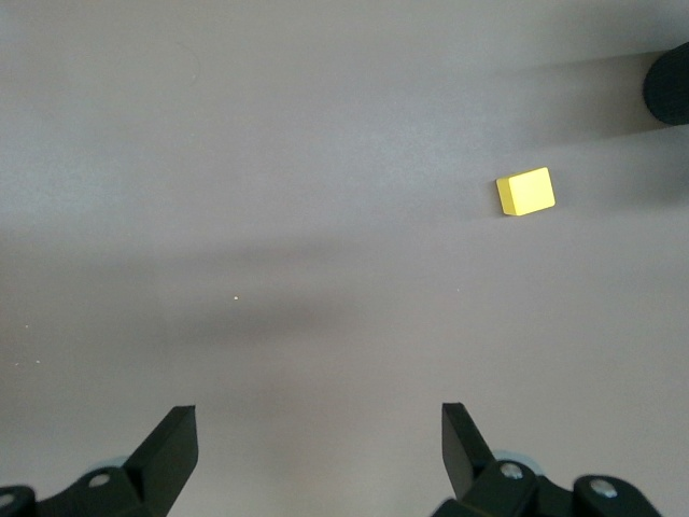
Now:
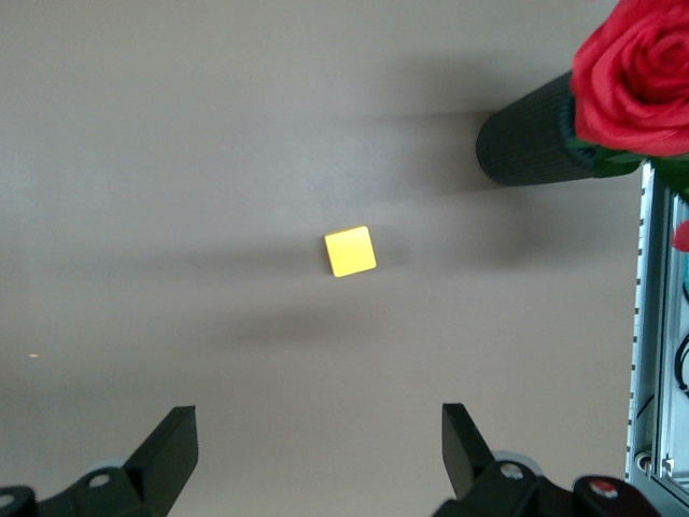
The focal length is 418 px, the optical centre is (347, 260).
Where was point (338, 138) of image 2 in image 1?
[509, 88]
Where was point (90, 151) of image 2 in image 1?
[283, 112]
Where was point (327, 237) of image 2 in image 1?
[507, 179]
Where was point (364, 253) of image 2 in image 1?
[545, 192]
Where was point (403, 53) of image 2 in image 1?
[571, 0]
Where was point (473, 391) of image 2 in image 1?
[635, 325]
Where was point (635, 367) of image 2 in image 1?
out of view
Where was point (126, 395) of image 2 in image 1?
[315, 334]
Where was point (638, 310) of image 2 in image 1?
out of view
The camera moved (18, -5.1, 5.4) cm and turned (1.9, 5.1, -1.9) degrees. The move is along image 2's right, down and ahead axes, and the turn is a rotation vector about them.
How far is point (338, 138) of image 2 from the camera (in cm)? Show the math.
In image 1: (509, 88)
Lens distortion: small
Corrected for the turn = (509, 88) rotated by (-1.9, -5.1, 1.9) degrees = (471, 113)
Shift in x = 471 − 338 = 133 px
Pixels from centre = 471 − 347 = 124 px
Depth = (focal length × move right − pixels from centre × move ahead) / shift = (418 × 18 − 124 × 5.4) / 133 = (7524 − 669.6) / 133 = 6854.4 / 133 = 51.5 cm
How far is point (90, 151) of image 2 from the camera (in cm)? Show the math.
In image 1: (283, 112)
Lens distortion: small
Corrected for the turn = (283, 112) rotated by (-1.9, -5.1, 1.9) degrees = (250, 122)
Shift in x = 250 − 90 = 160 px
Pixels from centre = 250 − 347 = -97 px
Depth = (focal length × move right − pixels from centre × move ahead) / shift = (418 × 18 − (-97) × 5.4) / 160 = (7524 − (-523.8)) / 160 = 8047.8 / 160 = 50.3 cm
